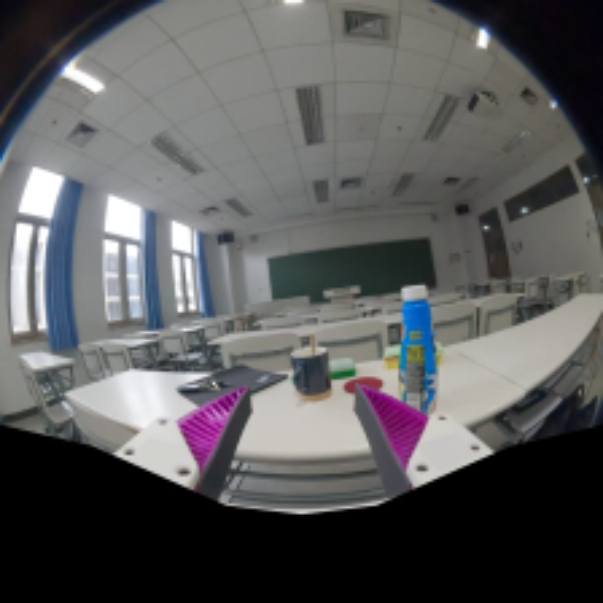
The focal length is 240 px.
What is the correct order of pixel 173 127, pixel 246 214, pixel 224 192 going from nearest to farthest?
1. pixel 173 127
2. pixel 224 192
3. pixel 246 214

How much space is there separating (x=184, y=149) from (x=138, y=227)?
7.520ft

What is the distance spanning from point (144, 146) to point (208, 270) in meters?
4.615

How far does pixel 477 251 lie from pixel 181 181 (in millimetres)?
7171

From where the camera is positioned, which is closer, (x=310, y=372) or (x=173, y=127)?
(x=310, y=372)

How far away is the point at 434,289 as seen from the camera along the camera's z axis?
5613 millimetres

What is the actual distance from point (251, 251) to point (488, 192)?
6.834 meters

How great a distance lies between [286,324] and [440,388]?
7.035 ft

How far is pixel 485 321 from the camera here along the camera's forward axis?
46.03 inches

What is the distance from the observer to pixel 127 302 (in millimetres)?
3409

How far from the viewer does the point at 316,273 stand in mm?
6065

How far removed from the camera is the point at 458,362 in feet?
1.694

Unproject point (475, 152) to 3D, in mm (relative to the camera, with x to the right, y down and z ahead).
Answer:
(2925, -2504, 2457)

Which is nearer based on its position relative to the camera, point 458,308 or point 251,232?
point 458,308

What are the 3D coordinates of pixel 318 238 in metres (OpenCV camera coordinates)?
(0.469, -1.693, 6.249)

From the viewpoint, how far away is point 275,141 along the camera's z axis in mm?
2539

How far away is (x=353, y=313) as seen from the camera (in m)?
2.415

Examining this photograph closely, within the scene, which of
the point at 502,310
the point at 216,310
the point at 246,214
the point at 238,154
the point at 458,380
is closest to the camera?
the point at 458,380

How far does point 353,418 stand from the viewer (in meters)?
0.386

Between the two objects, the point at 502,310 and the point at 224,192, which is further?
the point at 224,192

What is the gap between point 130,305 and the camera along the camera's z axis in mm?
3496

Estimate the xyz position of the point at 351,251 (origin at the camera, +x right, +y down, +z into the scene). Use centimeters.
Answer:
(128.4, -126.6, 593.5)

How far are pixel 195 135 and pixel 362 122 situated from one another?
6.666 ft
